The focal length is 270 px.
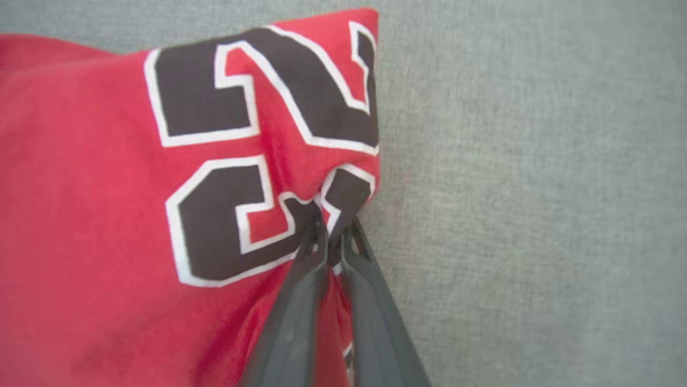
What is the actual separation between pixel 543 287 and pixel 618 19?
14.0cm

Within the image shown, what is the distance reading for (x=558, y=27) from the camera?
12.0cm

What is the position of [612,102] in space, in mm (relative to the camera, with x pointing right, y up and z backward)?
(120, 49, -112)

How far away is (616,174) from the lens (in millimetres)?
106

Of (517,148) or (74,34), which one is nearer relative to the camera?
(517,148)

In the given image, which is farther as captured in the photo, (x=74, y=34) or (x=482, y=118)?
(x=74, y=34)

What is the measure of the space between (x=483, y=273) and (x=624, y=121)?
0.309 feet

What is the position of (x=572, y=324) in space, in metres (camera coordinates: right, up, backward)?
(0.091, -0.045, -0.101)

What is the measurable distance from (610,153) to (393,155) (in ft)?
0.306

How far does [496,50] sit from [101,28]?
0.206m

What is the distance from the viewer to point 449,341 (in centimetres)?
10.4

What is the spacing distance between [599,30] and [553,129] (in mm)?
62

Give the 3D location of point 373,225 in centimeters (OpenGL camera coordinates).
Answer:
(1.2, -0.5, -11.0)

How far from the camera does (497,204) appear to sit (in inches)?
4.25

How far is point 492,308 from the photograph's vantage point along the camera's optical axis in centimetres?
10.4

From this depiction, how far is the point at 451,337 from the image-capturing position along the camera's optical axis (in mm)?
104

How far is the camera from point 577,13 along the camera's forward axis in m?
0.121

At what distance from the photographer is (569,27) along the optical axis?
12.0 cm

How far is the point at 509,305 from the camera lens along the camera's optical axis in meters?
0.104
